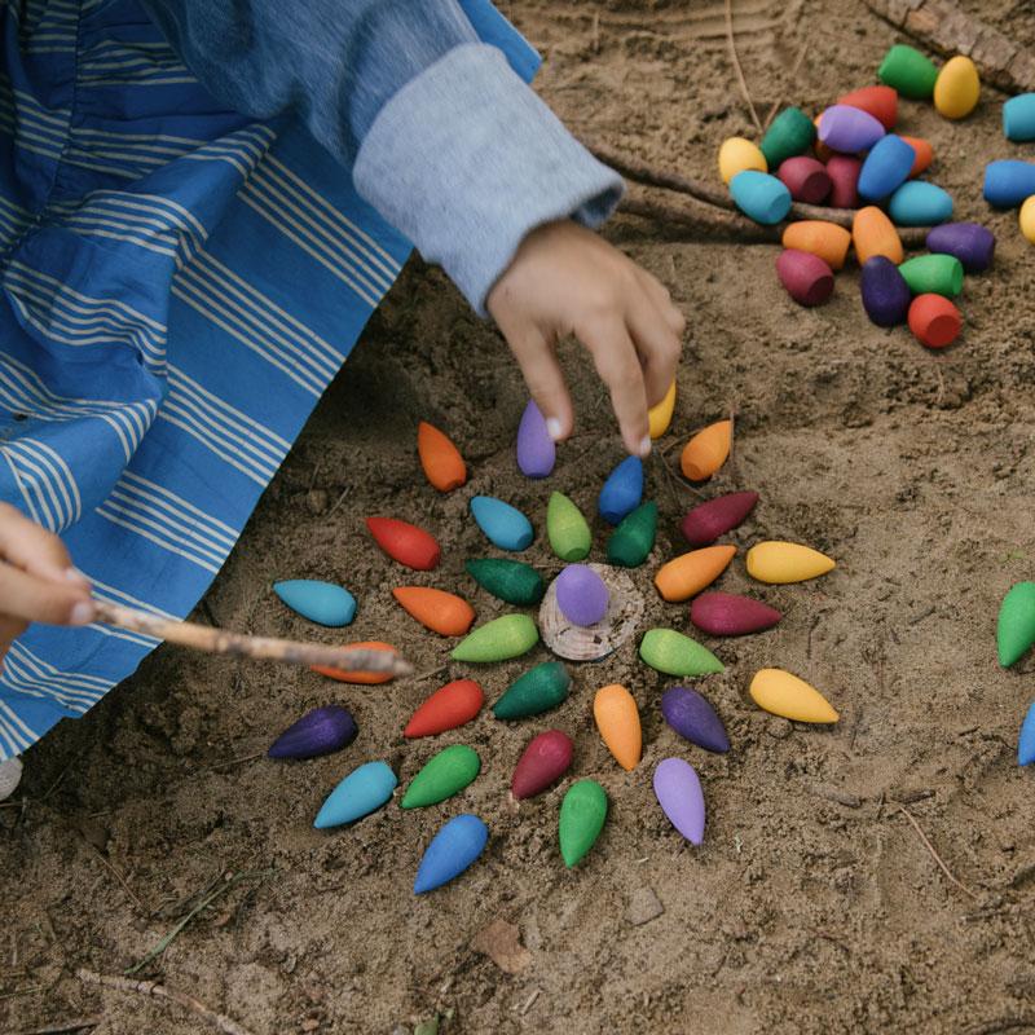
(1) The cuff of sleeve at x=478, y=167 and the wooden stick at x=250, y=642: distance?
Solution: Roughly 17.6 cm
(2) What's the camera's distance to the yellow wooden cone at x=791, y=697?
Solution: Roughly 66.1 cm
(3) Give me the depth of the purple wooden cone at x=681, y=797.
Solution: Roughly 63.9 cm
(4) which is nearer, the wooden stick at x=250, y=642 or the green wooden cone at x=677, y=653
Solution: The wooden stick
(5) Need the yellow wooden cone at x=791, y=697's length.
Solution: Roughly 3.5 cm
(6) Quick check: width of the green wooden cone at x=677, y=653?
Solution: Roughly 1.6 cm
